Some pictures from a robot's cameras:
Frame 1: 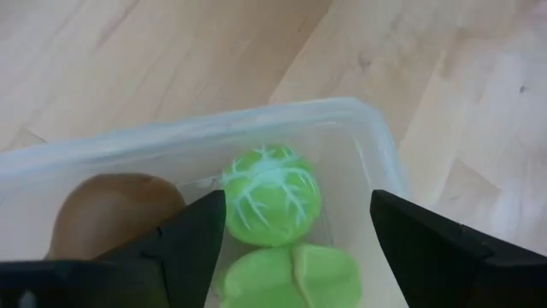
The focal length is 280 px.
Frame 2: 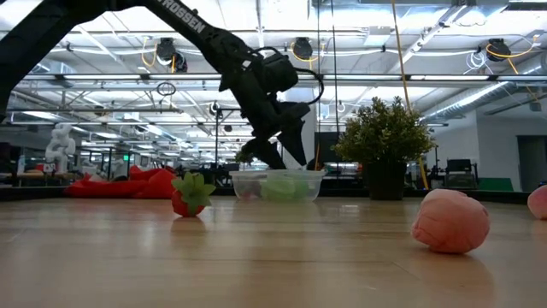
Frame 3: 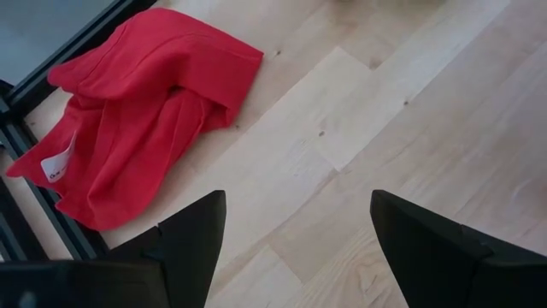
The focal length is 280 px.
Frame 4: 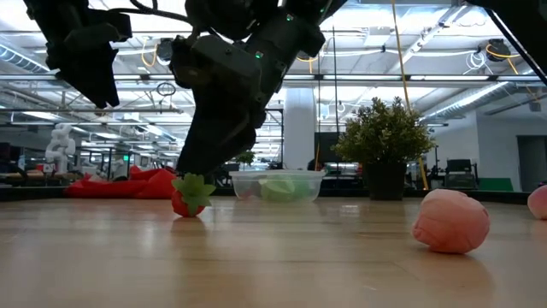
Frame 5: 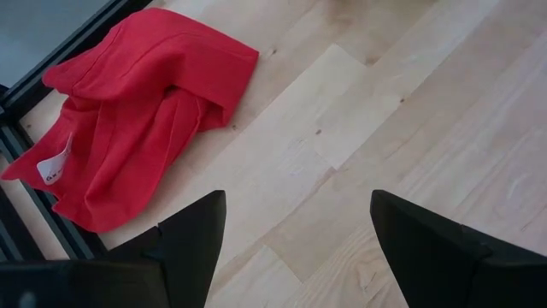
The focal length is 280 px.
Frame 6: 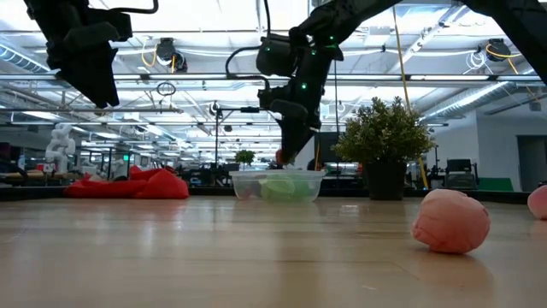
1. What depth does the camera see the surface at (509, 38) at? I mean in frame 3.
About 262 mm
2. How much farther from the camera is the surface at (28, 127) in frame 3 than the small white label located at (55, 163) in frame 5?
57 mm
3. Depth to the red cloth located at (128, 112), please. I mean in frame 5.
About 265 mm
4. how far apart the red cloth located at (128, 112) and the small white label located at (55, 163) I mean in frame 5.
About 83 mm
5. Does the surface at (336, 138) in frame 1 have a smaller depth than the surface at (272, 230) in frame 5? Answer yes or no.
Yes
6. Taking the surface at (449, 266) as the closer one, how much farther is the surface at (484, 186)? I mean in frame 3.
About 168 mm
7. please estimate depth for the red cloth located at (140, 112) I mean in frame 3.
About 266 mm
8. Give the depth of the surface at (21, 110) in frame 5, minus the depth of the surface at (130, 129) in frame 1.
165 mm
